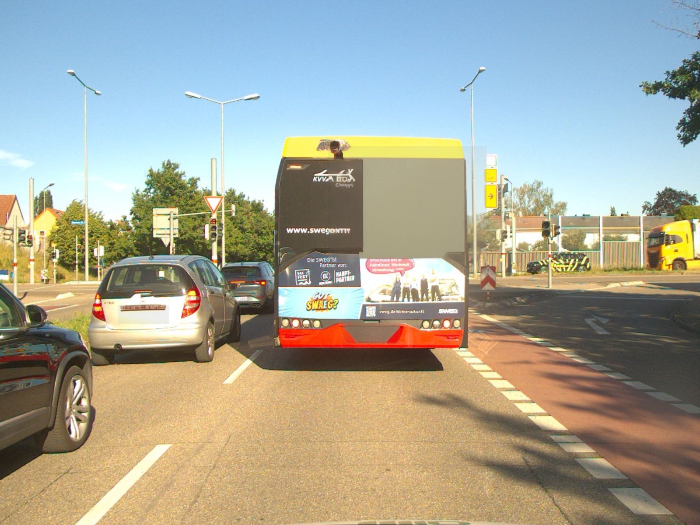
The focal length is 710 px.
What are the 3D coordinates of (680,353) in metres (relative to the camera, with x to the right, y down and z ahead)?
(5.62, 1.47, 11.80)

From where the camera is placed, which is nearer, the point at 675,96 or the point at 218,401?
the point at 218,401

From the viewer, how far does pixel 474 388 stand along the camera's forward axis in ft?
27.7

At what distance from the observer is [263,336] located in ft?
47.0

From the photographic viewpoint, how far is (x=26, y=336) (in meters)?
5.29

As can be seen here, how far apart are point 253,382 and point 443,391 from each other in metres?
2.37

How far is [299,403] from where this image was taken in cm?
759

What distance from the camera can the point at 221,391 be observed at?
27.3 ft

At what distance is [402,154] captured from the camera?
9045 millimetres

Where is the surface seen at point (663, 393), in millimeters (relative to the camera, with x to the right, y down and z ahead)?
(3711, 1479, 8225)

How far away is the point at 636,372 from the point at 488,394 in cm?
291

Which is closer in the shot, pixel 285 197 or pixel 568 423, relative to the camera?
pixel 568 423

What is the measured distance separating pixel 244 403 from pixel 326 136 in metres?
3.46

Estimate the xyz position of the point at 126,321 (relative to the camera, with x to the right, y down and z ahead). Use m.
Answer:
(-3.24, 0.82, 10.37)

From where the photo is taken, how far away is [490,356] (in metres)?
11.2

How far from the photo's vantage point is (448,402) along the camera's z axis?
7.63 m

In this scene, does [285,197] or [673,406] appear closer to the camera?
[673,406]

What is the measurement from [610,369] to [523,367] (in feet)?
4.02

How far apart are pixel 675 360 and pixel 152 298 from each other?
26.6ft

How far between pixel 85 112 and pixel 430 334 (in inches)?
1618

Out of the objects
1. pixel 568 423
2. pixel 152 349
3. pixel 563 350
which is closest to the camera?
pixel 568 423

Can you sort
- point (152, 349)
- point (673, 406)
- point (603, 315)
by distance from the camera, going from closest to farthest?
point (673, 406), point (152, 349), point (603, 315)

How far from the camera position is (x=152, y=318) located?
1036 centimetres
